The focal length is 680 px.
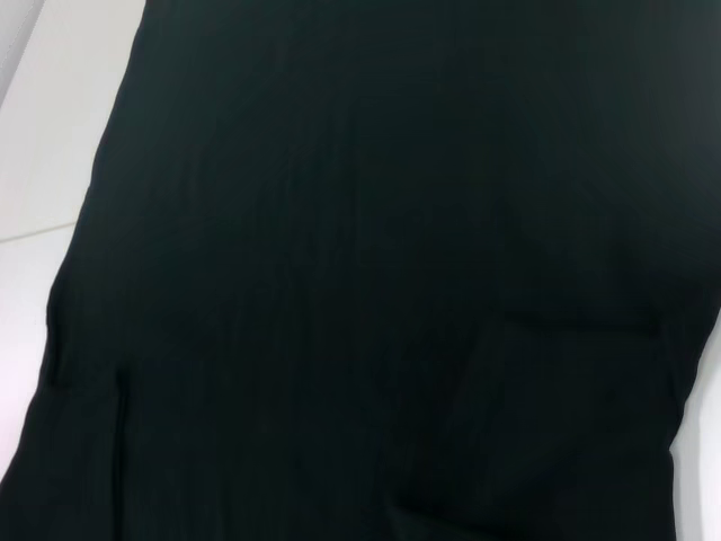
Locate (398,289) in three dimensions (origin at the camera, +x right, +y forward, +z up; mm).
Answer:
(17, 374, -9)

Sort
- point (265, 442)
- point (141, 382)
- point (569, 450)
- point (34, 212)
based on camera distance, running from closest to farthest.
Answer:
point (569, 450) < point (265, 442) < point (141, 382) < point (34, 212)

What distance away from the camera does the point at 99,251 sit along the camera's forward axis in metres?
0.575

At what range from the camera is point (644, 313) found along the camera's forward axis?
0.957ft

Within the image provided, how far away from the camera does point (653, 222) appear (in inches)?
12.02

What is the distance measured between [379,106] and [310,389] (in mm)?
190

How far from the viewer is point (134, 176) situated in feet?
1.948

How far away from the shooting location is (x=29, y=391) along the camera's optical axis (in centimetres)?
55.5

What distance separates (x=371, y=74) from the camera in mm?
465

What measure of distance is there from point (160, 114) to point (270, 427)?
1.143 feet

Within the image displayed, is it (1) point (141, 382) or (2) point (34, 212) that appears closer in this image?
(1) point (141, 382)

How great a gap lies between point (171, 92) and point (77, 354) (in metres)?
0.247

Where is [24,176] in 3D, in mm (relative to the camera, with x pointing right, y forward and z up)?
(-371, 743, 104)

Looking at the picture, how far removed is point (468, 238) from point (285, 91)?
0.227m

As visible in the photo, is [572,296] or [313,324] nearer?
[572,296]

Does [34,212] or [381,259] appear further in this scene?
[34,212]

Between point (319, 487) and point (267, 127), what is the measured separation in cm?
27.5

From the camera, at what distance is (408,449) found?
32.9cm

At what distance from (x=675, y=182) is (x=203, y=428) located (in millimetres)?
295

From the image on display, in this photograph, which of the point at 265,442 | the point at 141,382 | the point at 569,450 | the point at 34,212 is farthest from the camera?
the point at 34,212

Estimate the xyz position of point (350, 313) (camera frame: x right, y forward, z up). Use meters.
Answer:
(-0.010, 0.386, -0.024)

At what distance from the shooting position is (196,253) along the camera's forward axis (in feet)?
1.625

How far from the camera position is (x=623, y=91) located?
0.344m
